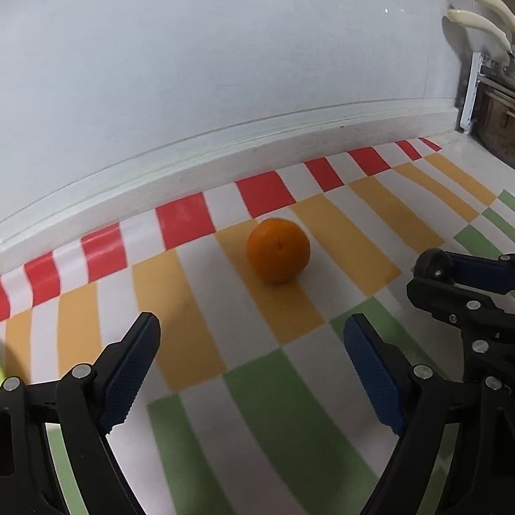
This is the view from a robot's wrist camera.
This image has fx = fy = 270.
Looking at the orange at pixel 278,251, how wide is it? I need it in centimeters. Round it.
4
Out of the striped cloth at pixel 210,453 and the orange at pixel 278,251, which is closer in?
striped cloth
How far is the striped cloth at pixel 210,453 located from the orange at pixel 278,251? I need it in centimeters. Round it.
12
